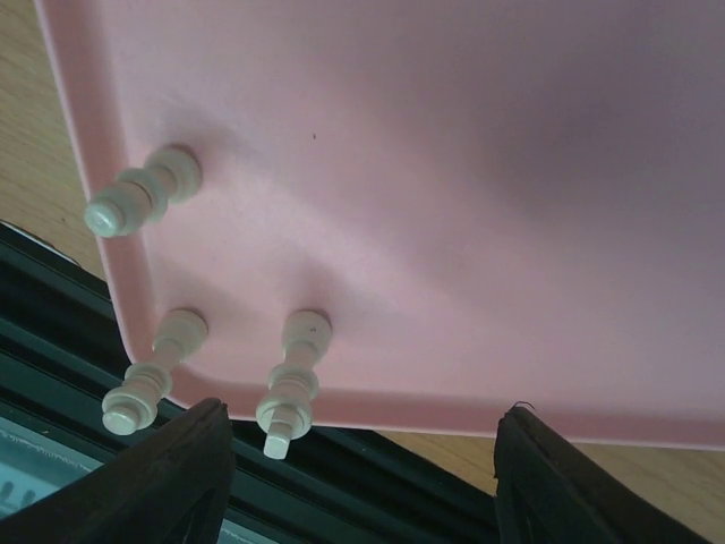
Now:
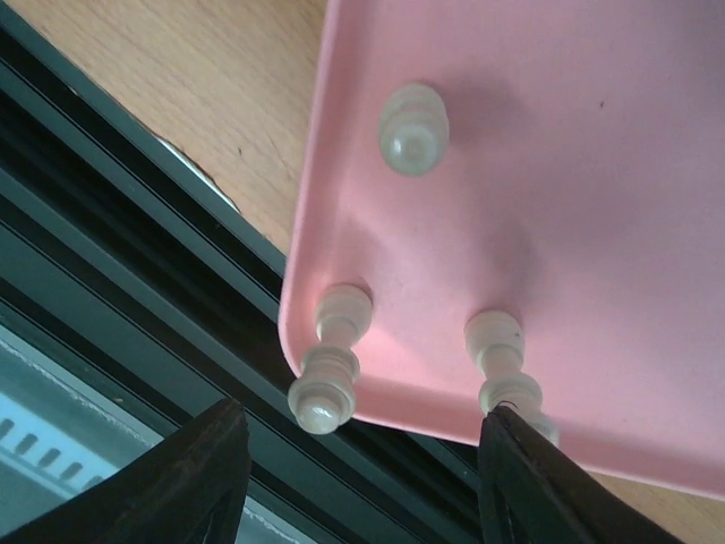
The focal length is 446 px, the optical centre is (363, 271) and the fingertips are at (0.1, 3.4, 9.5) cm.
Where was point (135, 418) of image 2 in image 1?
[62, 445]
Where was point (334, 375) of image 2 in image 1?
[136, 388]
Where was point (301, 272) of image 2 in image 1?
[130, 307]
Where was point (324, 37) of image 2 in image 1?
[69, 132]
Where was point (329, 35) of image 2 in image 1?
[70, 131]
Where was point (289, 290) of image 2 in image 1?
[122, 323]
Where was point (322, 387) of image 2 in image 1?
[122, 398]
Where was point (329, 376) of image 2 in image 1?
[131, 389]
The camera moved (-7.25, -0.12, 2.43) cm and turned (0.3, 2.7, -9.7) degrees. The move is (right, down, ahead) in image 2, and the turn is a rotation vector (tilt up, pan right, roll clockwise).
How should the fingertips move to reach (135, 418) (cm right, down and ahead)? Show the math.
Same point in image 1: (62, 445)
Lens distortion: small
With the camera's turn undone = (62, 445) rotated by (-0.3, -2.7, 9.7) degrees = (3, 397)
Disparity in x = 3 - 135 = -132 px
Pixels from centre = 3 - 363 = -360 px
Depth = (focal length · move right - pixels from centre · move ahead) / disparity = (446 · (-7.25) - (-360) · 2.43) / (-132) = (-3233.5 - (-874.8)) / (-132) = -2358.7 / (-132) = 17.9 cm
Right of the camera ≈ -9.3 cm
Down from the camera ≈ 6.0 cm
Offset = (right, down, depth) - fingertips = (-9.3, 6.0, 17.9) - (0.1, 3.4, 9.5) = (-9.4, 2.6, 8.4) cm
Between the fingers? no
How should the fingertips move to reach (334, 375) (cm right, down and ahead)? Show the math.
Same point in image 1: (136, 388)
Lens distortion: small
With the camera's turn undone = (136, 388) rotated by (-0.3, -2.7, 9.7) degrees = (91, 351)
Disparity in x = 91 - 334 = -243 px
Pixels from centre = 91 - 363 = -272 px
Depth = (focal length · move right - pixels from centre · move ahead) / disparity = (446 · (-7.25) - (-272) · 2.43) / (-243) = (-3233.5 - (-660.96)) / (-243) = -2572.54 / (-243) = 10.6 cm
Right of the camera = (x - centre x) · depth / focal length = (334 - 363) · 10.6 / 446 = -0.7 cm
Down from the camera = (y - centre y) · depth / focal length = (375 - 271) · 10.6 / 446 = 2.5 cm
Offset = (right, down, depth) - fingertips = (-0.7, 2.5, 10.6) - (0.1, 3.4, 9.5) = (-0.8, -0.9, 1.1) cm
Between the fingers? maybe
